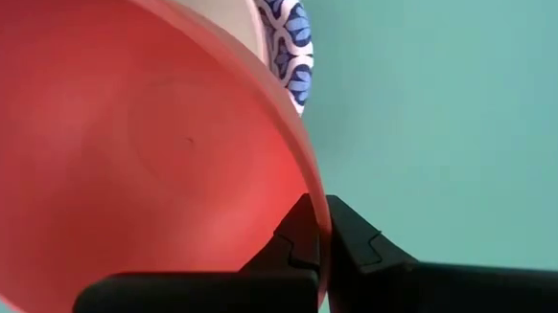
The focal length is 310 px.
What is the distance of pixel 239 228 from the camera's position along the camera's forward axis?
0.440 ft

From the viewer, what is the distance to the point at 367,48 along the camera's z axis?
251 mm

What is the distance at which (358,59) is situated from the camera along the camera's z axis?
0.253 metres

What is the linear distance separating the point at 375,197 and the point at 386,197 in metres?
0.010

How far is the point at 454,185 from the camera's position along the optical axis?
10.58 inches

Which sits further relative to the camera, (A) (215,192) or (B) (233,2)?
(B) (233,2)

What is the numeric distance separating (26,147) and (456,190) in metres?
0.296

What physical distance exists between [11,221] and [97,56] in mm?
72

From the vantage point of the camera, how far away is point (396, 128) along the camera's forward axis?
0.262m

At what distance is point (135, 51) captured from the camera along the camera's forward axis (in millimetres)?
113

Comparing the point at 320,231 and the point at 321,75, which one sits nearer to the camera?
the point at 320,231

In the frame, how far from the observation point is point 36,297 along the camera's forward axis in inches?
4.80

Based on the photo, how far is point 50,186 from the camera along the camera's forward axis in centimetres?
12.9

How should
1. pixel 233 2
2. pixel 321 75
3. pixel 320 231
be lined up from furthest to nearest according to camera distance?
pixel 321 75
pixel 233 2
pixel 320 231

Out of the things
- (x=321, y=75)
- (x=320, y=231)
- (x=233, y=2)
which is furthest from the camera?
(x=321, y=75)

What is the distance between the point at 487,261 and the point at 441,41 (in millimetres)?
203

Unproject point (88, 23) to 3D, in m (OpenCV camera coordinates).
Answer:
(-0.062, -0.044, 0.103)

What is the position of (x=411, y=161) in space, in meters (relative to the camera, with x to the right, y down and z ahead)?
(0.115, 0.004, 0.266)

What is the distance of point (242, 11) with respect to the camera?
210 millimetres

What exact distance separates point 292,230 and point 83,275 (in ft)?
0.348

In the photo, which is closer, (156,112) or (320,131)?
(156,112)

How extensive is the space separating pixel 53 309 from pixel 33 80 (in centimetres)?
8.8

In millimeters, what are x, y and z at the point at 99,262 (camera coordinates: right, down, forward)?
(-77, 46, 134)
